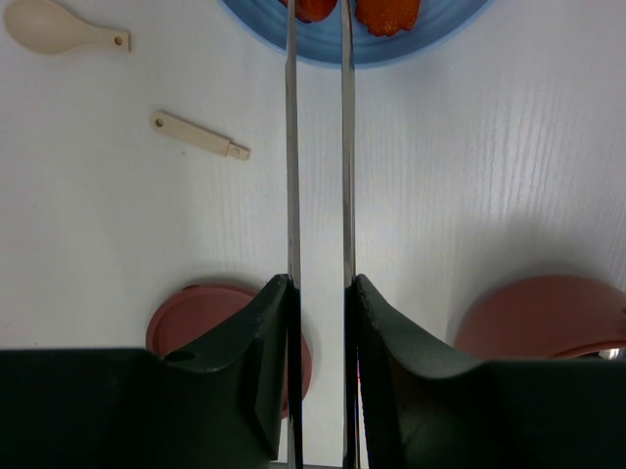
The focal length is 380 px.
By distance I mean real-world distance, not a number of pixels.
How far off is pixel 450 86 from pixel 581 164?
0.102m

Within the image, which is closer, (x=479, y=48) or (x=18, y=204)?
(x=479, y=48)

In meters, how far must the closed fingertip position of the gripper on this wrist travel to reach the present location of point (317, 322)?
0.173

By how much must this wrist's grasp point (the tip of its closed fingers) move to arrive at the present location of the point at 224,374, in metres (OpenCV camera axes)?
(-0.011, -0.004, -0.107)

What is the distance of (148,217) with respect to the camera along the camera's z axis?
298mm

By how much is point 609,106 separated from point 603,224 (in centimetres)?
7.9

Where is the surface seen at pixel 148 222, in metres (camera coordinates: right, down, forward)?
(-0.133, -0.010, 0.299)

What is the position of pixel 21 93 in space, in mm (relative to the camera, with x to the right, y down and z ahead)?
(-215, -103, 274)

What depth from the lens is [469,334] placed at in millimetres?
274

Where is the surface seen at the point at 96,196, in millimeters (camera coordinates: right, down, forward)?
(-173, -30, 296)

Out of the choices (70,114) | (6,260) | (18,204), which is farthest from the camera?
(6,260)

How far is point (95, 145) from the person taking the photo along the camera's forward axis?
28.1 centimetres

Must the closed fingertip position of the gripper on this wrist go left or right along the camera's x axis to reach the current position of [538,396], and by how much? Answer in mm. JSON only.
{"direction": "right", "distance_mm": 17}

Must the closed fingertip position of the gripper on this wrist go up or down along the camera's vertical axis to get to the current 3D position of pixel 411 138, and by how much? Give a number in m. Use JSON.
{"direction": "up", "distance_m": 0.084}

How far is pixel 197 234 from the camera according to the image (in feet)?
0.978

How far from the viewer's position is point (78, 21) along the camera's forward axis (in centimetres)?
24.6

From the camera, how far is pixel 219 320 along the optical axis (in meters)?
0.321

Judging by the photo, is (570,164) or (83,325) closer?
(570,164)

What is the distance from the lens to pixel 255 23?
22.2 centimetres

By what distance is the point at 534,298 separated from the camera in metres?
0.247

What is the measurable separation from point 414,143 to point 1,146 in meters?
0.310

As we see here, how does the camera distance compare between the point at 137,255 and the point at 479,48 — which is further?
the point at 137,255

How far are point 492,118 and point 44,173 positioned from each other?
0.331 m

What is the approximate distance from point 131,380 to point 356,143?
0.243 meters

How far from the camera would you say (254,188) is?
0.280 m

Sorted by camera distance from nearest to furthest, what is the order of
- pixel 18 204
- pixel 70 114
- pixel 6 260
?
1. pixel 70 114
2. pixel 18 204
3. pixel 6 260

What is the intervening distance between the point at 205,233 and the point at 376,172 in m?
0.138
